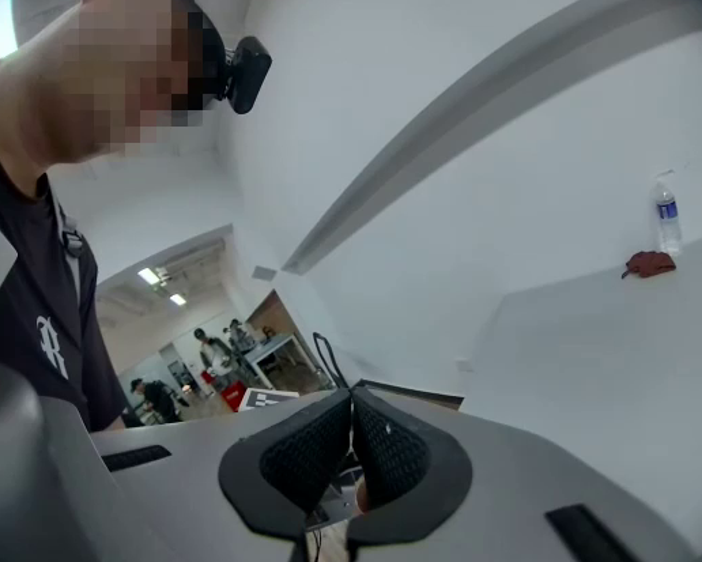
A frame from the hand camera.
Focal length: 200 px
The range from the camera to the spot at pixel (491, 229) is 59.7 cm.
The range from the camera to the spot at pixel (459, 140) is 54.4 cm.
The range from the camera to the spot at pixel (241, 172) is 137.3 cm.
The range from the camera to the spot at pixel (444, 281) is 80.5 cm.
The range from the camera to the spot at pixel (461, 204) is 63.3 cm.
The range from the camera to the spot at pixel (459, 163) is 57.8 cm.
